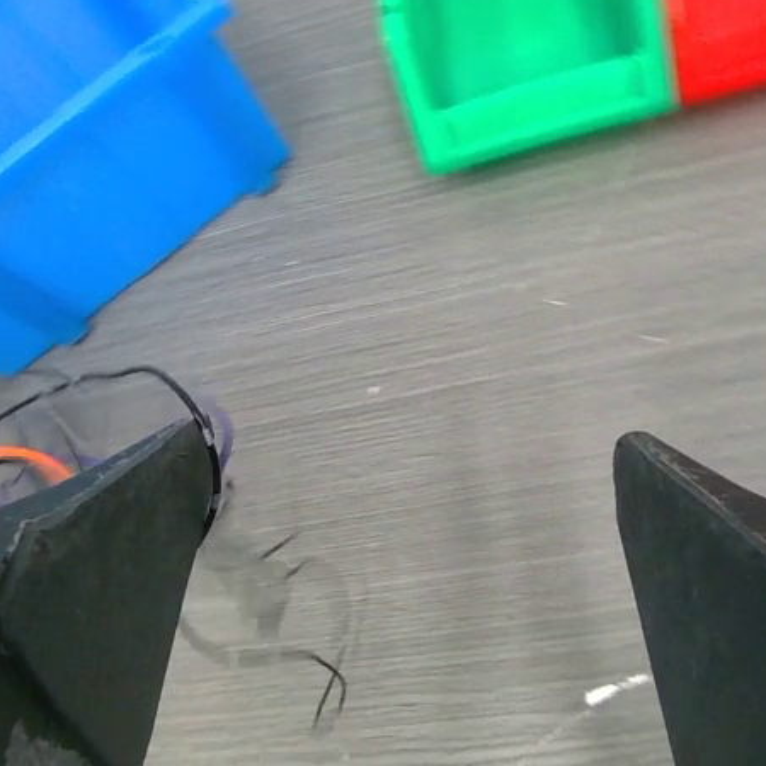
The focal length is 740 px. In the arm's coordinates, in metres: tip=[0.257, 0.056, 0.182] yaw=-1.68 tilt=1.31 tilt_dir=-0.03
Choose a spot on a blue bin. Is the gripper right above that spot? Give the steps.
Blue bin: at (46, 128)
Where the gripper would land: (536, 566)
Gap right in the picture ≈ -0.184 m
Gap up in the picture ≈ 0.175 m
Picture right, in the arm's axes = (cos(yaw), sin(yaw)) = (cos(-1.68), sin(-1.68)) = (-0.109, -0.994)
Picture up, in the arm's axes = (-sin(yaw), cos(yaw)) = (0.994, -0.109)
Move = gap right × picture right + gap up × picture up = -0.184 × (-0.109, -0.994) + 0.175 × (0.994, -0.109) = (0.194, 0.164) m
New position = tip + move = (0.257, 0.056) + (0.194, 0.164) = (0.451, 0.220) m
Distance to move = √(0.194² + 0.164²) = 0.254 m
Lined up (within 0.02 m)? 0.254 ≥ 0.02, so no
